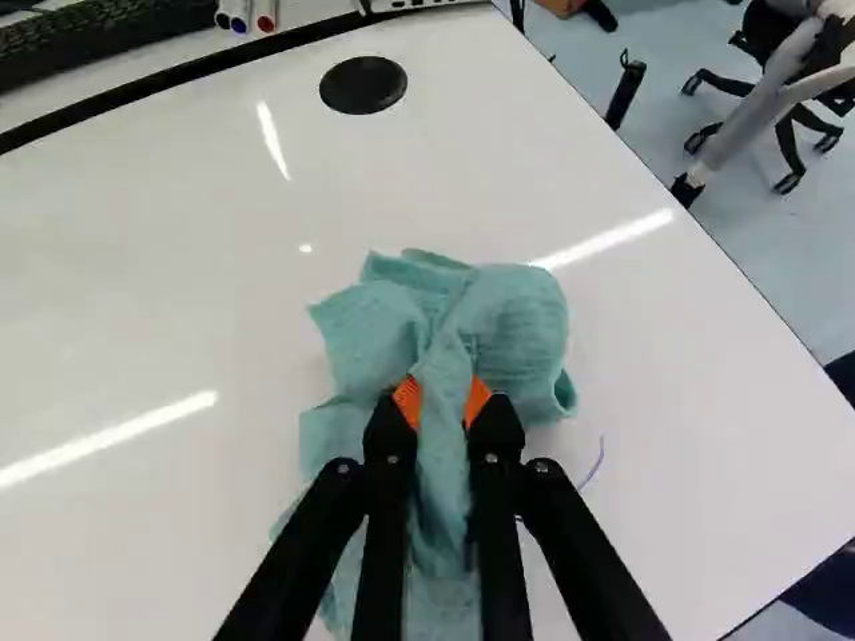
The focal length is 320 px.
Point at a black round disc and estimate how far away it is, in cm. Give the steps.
Position in the image: (364, 86)
Opposite edges: (319, 85), (406, 85)
Size in pixels = 406 − 319 = 87 px
True size ≈ 8.9 cm
Depth = focal length × true size ÷ size in pixels = 320 × 8.9 ÷ 87 = 32.7 cm
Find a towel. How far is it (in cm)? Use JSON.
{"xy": [437, 319], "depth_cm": 15.2}
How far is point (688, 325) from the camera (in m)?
0.23
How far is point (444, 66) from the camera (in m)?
0.34
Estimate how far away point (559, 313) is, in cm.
14.7
